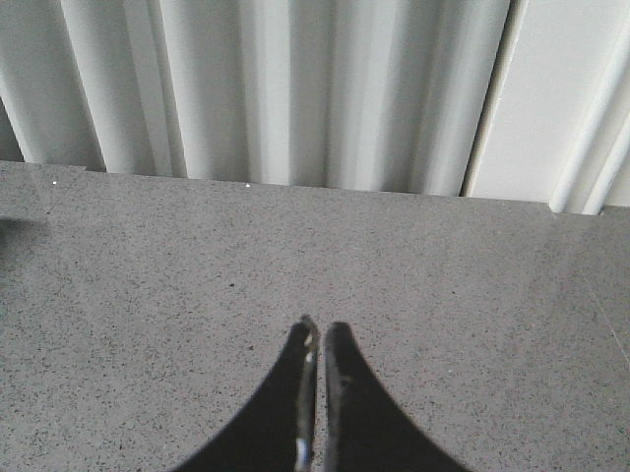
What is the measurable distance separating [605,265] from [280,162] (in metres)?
0.447

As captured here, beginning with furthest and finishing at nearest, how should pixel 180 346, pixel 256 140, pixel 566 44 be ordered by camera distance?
pixel 256 140 > pixel 566 44 > pixel 180 346

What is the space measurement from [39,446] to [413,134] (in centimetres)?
55.7

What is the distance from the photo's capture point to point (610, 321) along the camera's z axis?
1.709 ft

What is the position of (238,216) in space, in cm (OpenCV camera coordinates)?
(-10.8, -1.2, 64.9)

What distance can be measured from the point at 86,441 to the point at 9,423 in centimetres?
7.2

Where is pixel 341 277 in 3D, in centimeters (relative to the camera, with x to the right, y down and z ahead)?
(2.6, 6.1, 56.3)

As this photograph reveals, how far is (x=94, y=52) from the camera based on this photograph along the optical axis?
638 millimetres

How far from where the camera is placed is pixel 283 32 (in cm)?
59.4

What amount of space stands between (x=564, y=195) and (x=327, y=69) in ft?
1.204

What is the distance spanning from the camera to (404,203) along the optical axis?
0.687m

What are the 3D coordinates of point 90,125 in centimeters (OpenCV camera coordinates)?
(-33.8, -14.8, 71.8)

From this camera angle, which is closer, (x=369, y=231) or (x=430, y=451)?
(x=430, y=451)

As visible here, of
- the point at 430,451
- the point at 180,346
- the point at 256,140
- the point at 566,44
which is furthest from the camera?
the point at 256,140

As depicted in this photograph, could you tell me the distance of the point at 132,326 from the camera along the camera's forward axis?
0.497 metres

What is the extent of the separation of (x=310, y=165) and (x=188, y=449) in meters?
0.433

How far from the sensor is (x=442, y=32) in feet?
1.938

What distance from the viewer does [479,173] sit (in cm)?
67.4

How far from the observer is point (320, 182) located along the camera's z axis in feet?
2.448

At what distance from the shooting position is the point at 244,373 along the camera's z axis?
458 millimetres

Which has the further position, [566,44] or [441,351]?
[566,44]

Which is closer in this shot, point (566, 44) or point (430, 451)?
point (430, 451)

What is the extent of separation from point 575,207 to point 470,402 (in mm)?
375
